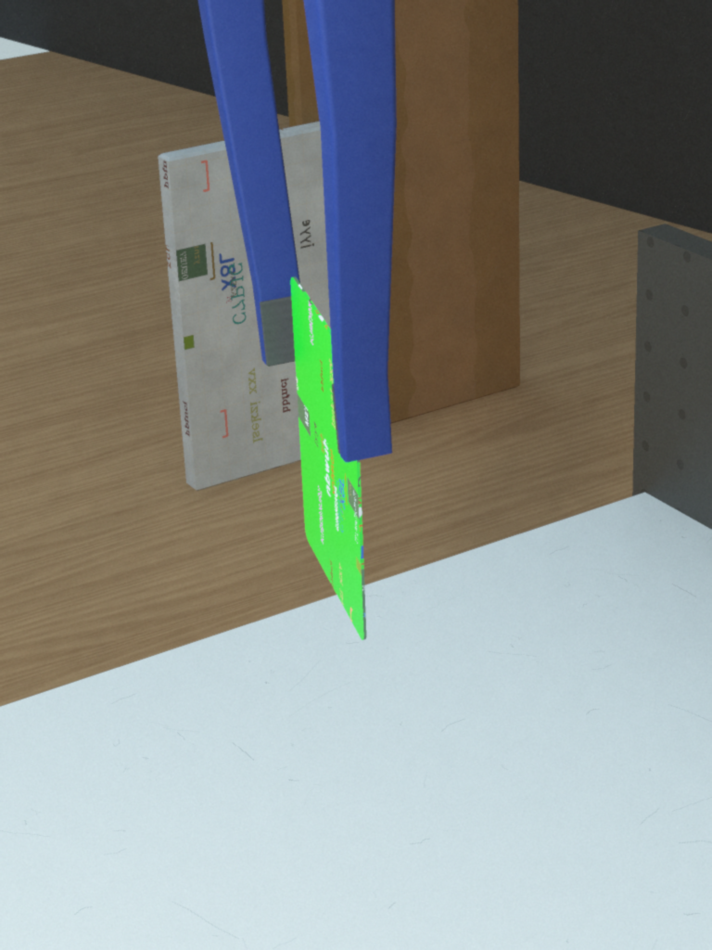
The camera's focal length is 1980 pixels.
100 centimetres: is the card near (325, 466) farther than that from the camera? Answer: No.
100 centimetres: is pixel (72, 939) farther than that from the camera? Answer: No.
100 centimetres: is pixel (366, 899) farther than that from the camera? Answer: No.
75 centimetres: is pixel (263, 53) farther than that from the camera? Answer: No.
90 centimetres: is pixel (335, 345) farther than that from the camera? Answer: No.
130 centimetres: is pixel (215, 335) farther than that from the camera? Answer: Yes.
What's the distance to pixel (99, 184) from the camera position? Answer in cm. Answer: It's about 414.9 centimetres away.
